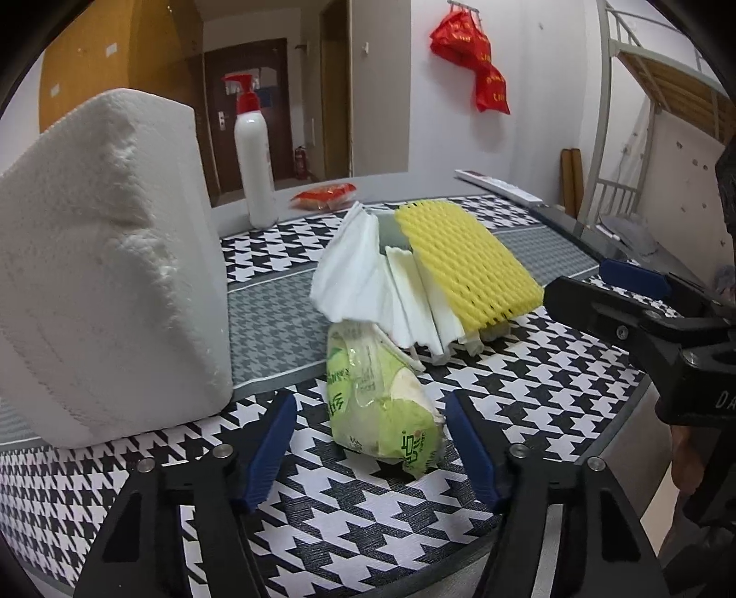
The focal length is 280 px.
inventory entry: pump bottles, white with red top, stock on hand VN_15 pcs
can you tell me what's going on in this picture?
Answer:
a gripper's open jaws are over a black and white patterned tabletop with a green packet, white tissue-like sheets, a yellow foam net and a big white foam block, with a mirror and a bunk bed frame behind.
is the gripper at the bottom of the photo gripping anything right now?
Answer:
no, its jaws look open
Distance of the surface at (397, 531) from the lens?
Answer:
Around 0.096 m.
please estimate depth for the surface at (231, 192)
Answer:
Maybe 3.028 m.
What distance is the surface at (310, 527) from the camera at?
Answer:
Close to 0.097 m.
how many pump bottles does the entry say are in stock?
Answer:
VN_15 pcs
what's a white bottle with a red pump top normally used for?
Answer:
it's used to dispense a liquid like soap or lotion by pressing the pump.
Is the surface at (404, 239) or the green packet @ (382, 405) the nearer one?
Answer:
Looks like the green packet @ (382, 405).
